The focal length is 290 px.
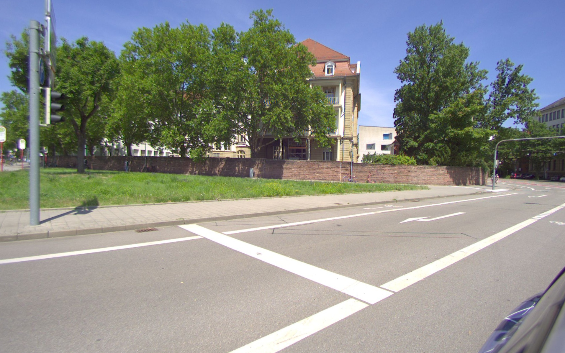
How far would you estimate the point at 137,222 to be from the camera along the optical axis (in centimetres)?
755

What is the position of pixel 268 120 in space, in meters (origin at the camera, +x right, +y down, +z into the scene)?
(-1.57, -5.95, 32.03)

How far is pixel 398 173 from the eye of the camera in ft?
111

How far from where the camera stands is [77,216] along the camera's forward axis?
8025 mm

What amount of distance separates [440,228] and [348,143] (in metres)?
38.4

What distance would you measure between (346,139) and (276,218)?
38422 millimetres

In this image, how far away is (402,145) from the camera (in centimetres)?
6074

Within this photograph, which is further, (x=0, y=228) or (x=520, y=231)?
(x=520, y=231)

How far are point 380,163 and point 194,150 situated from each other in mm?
22877

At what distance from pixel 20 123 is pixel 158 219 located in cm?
5563

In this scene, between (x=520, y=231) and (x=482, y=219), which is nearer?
(x=520, y=231)

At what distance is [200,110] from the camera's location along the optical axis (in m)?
32.2

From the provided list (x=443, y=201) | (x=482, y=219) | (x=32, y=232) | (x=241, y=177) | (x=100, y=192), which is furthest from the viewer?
(x=241, y=177)

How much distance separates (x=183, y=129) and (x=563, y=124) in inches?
3794

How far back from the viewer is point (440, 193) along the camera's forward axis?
20531mm

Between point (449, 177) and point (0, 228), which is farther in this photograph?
point (449, 177)

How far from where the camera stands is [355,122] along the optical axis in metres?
56.5

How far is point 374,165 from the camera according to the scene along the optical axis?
33585 millimetres

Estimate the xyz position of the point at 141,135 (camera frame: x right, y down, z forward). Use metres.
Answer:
(-22.58, -6.30, 46.64)

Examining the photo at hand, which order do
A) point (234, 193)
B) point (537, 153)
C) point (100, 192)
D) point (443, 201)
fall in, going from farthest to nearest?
point (537, 153), point (443, 201), point (234, 193), point (100, 192)

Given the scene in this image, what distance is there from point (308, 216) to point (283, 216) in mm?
878

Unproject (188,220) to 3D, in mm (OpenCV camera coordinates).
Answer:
(-2708, 1219, 8370)

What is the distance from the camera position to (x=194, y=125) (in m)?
33.1
